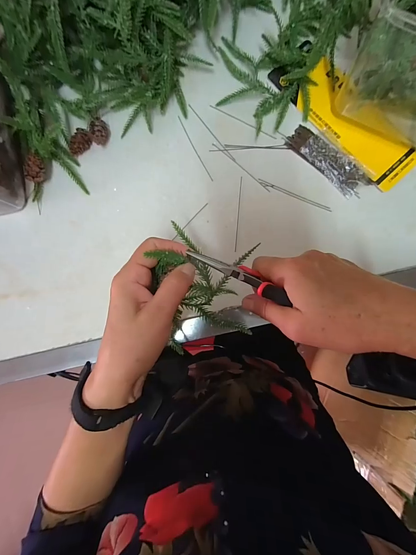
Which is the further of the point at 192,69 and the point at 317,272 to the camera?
the point at 192,69

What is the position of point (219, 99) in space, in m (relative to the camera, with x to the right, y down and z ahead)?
(0.015, -0.242, 0.358)

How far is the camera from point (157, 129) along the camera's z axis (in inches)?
13.91

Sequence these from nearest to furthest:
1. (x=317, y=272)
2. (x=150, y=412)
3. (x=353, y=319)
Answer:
(x=353, y=319), (x=317, y=272), (x=150, y=412)

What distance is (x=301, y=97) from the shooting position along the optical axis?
353mm

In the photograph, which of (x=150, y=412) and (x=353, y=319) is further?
(x=150, y=412)

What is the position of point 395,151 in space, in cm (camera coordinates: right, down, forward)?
(24.9, -16.7, 35.2)

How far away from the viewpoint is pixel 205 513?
0.663ft

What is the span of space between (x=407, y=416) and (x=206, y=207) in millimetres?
670

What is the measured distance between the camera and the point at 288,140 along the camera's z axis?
0.35 metres

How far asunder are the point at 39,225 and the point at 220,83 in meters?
0.31

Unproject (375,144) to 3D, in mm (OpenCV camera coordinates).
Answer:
(225, -178, 357)

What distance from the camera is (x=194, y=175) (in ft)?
1.15

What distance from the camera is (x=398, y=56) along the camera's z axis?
0.923 ft

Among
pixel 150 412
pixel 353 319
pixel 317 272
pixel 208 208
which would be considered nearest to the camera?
pixel 353 319

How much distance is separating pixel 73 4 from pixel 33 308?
35.6 centimetres

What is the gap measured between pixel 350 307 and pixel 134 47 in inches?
13.89

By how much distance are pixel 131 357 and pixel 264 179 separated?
277 millimetres

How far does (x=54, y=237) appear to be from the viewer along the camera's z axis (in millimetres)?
342

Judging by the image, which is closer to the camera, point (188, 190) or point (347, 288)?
point (347, 288)

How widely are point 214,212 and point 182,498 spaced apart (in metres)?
0.30

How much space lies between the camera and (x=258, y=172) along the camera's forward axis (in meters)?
0.35

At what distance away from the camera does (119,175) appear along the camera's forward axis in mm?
353
